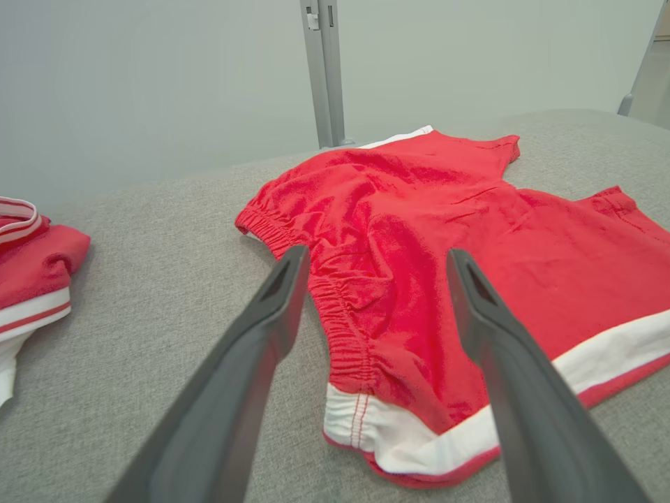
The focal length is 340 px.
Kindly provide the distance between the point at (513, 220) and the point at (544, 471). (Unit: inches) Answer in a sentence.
They're about 9.1 inches apart.
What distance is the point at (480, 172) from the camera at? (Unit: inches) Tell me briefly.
11.4 inches.
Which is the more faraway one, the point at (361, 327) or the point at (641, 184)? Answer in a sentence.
It would be the point at (641, 184).
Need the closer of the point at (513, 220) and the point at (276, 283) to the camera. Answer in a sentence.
The point at (276, 283) sits closer.
